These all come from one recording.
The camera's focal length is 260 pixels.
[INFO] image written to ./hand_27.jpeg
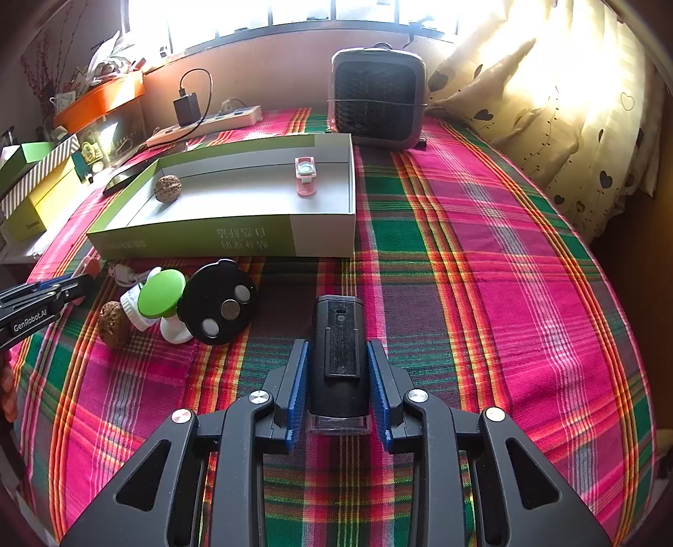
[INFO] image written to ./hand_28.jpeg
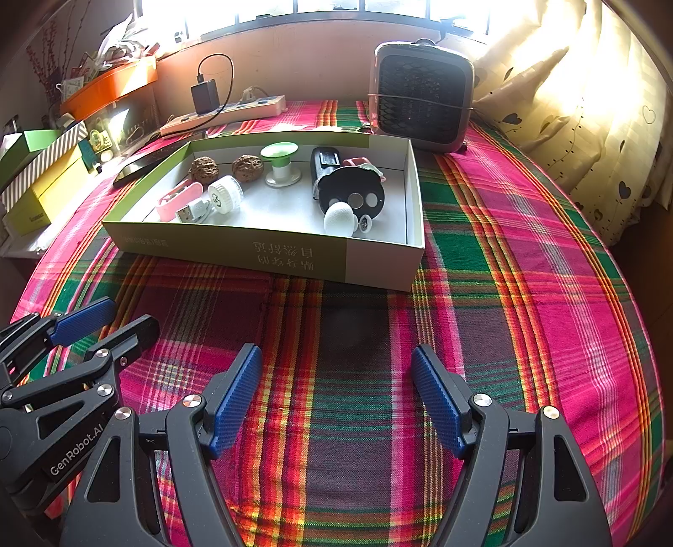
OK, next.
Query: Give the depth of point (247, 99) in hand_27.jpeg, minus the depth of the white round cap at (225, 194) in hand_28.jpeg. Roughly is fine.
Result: 0.30 metres
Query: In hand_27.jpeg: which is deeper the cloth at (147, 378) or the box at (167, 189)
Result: the box
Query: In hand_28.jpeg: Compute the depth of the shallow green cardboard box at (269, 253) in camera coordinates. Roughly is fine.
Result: about 0.14 metres
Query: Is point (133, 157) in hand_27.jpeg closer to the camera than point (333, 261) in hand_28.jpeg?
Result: no
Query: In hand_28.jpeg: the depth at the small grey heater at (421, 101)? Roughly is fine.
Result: about 0.22 metres
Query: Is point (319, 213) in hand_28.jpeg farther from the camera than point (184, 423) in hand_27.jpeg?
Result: yes
